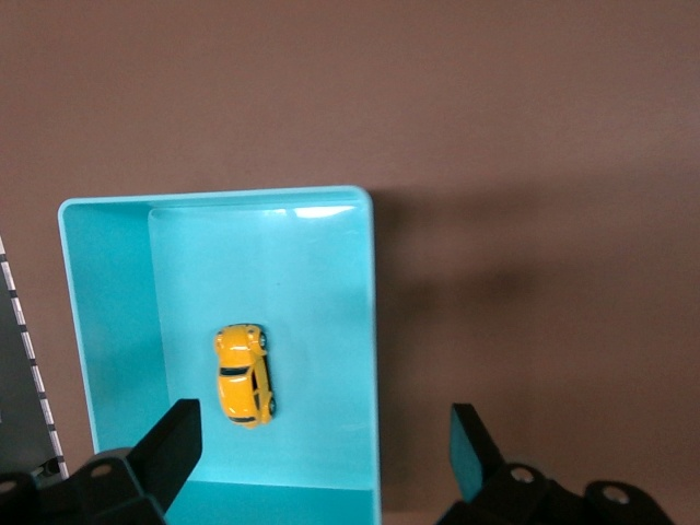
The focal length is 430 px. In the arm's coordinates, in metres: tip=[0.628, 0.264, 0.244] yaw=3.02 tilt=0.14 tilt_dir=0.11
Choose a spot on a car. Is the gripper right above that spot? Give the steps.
Car: at (246, 396)
Going straight down, the gripper lands at: (366, 328)
Error right in the image ~ -0.121 m
Error up in the image ~ -0.086 m
Image right, in the arm's axes = (cos(yaw), sin(yaw)) = (cos(3.02), sin(3.02)) = (-0.993, 0.121)
Image up, in the arm's axes = (-sin(yaw), cos(yaw)) = (-0.121, -0.993)
Move = error right * image right + error up * image up = -0.121 * (-0.993, 0.121) + (-0.086) * (-0.121, -0.993) = (0.131, 0.071) m
Target = tip + move = (0.628, 0.264) + (0.131, 0.071) = (0.759, 0.335) m
Distance to move = sqrt(0.131**2 + 0.071**2) = 0.149 m
Lined up (within 0.02 m)? 0.149 >= 0.02, so no
